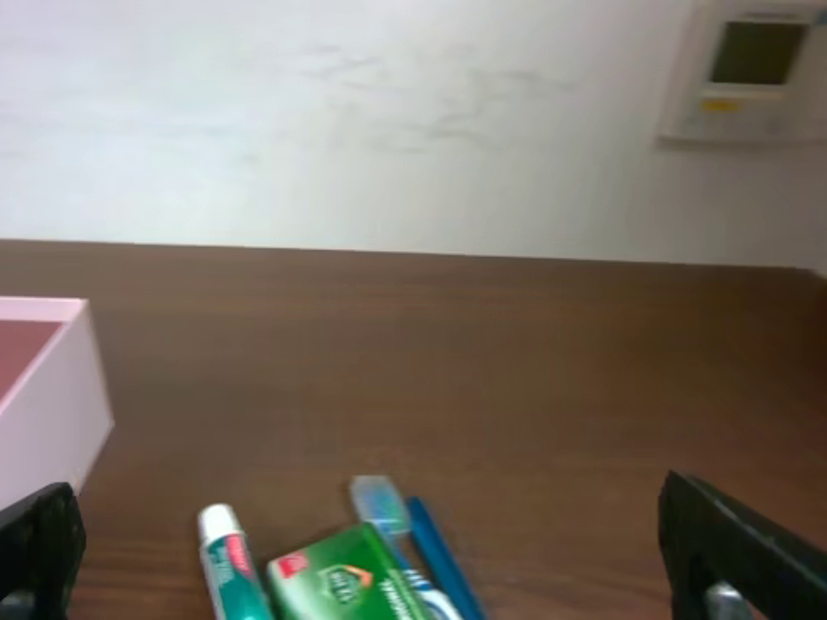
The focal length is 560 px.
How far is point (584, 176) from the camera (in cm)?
59.7
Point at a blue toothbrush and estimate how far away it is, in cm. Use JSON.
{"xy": [381, 507], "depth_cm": 29.8}
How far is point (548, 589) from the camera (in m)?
0.275
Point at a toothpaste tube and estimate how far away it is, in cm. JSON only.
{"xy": [236, 565], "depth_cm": 25.4}
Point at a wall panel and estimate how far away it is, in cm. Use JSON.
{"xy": [760, 71], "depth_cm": 53.8}
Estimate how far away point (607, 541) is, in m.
0.302
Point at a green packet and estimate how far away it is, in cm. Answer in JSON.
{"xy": [352, 579], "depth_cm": 24.1}
